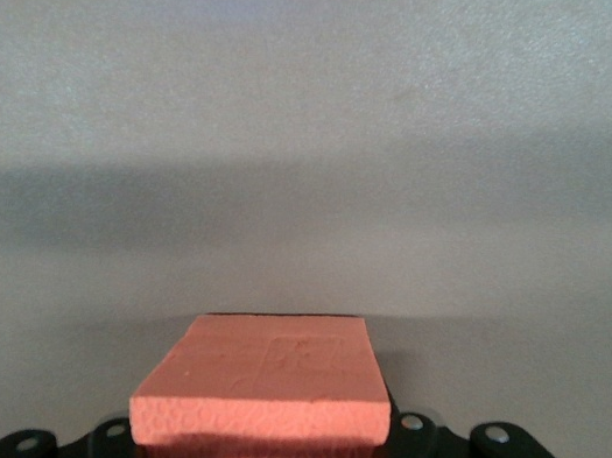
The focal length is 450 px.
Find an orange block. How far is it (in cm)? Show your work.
Pixel: (261, 402)
Opposite edges: (131, 402), (388, 402)
Apparent span = 388 - 131 = 257 px
Actual span ~ 5.9 cm
Depth = focal length * actual span / apparent span = 450 * 5.9 / 257 = 10.3 cm
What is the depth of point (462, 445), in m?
0.111
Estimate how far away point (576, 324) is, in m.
0.163
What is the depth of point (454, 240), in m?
0.158
